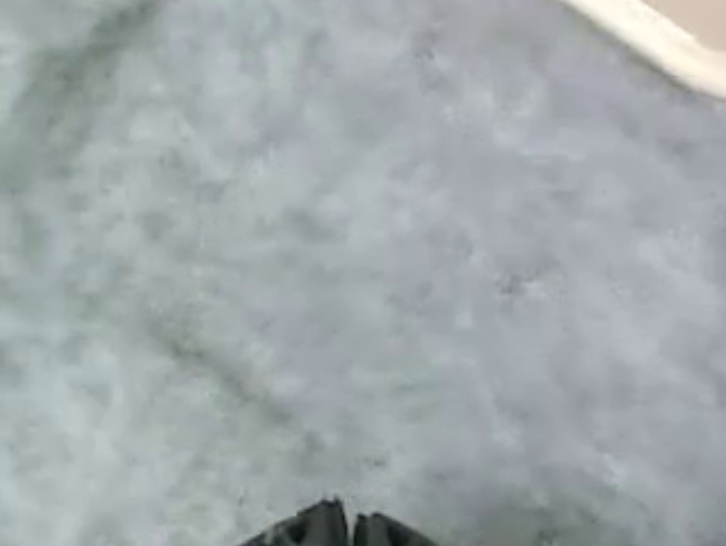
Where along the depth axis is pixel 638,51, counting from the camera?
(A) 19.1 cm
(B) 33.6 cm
(A) 19.1 cm
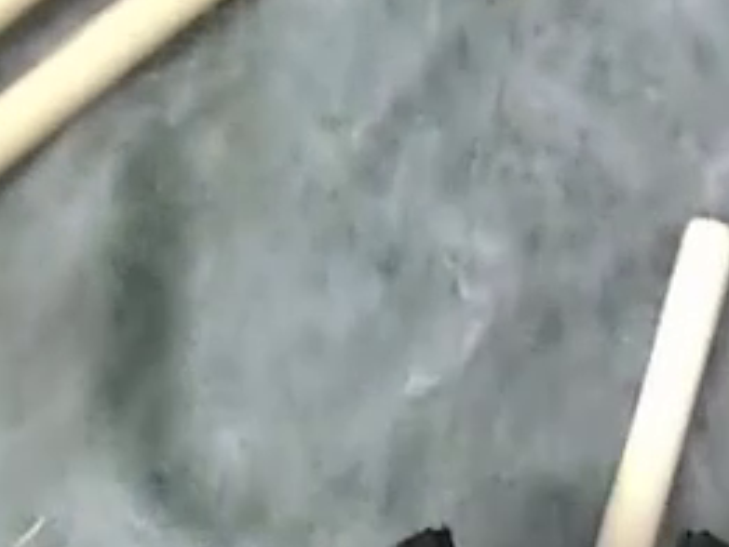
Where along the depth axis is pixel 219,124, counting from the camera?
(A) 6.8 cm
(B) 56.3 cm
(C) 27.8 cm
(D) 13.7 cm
(D) 13.7 cm
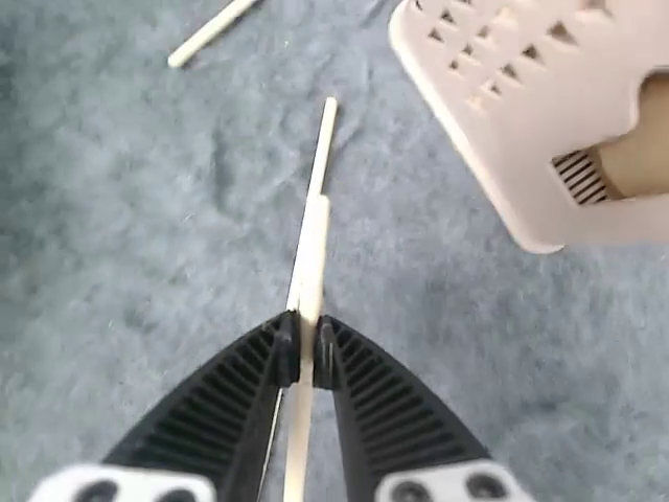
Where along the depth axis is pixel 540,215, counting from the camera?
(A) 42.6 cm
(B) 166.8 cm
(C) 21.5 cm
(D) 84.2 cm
(C) 21.5 cm
